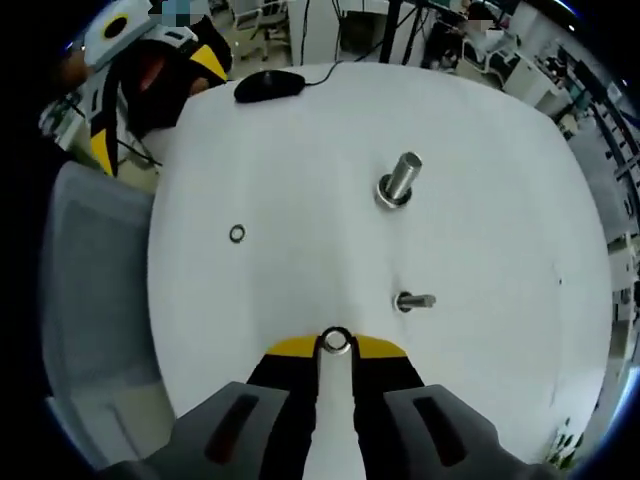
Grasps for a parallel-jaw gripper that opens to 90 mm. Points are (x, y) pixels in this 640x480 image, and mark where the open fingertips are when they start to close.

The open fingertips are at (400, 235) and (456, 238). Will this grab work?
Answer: No

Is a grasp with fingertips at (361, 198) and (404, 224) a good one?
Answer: No

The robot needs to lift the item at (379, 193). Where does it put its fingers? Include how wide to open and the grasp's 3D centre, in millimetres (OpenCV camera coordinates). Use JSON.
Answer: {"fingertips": [[380, 169], [419, 192]], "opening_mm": 40, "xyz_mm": [63, -55, 171]}

